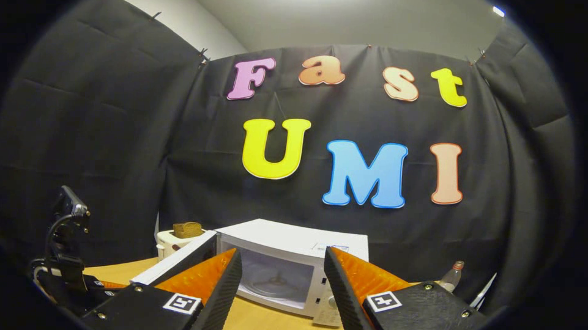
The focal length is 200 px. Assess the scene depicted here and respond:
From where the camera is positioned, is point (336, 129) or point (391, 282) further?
point (336, 129)

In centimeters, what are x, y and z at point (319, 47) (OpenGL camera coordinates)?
(16.7, 79.9, -98.5)

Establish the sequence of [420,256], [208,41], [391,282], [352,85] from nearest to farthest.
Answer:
[391,282]
[420,256]
[352,85]
[208,41]

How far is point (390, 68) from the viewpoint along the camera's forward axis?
32.27 inches

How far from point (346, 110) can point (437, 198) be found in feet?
1.970

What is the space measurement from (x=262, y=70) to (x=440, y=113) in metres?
1.006

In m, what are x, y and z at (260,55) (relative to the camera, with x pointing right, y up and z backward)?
(-0.202, 0.809, -1.087)

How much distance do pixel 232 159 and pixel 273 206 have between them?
339 millimetres

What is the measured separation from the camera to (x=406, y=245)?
676mm

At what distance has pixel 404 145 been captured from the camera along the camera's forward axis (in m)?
0.747

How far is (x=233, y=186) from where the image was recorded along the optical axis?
92.8 cm

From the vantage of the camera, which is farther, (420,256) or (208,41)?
(208,41)

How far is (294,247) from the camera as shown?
42.9 centimetres

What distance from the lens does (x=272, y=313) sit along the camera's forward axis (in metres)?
0.391

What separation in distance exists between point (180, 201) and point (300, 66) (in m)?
1.084

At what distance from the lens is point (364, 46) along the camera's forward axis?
2.942ft

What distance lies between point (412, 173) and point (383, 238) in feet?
1.085

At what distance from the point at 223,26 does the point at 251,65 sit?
1695 mm

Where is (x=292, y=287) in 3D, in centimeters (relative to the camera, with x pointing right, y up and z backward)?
(0.1, -41.4, -48.1)

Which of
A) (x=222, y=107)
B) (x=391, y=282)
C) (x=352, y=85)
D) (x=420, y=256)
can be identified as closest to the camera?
(x=391, y=282)

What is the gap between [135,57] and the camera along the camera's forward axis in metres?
0.761

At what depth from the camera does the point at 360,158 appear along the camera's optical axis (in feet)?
2.604

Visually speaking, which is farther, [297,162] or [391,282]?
[297,162]
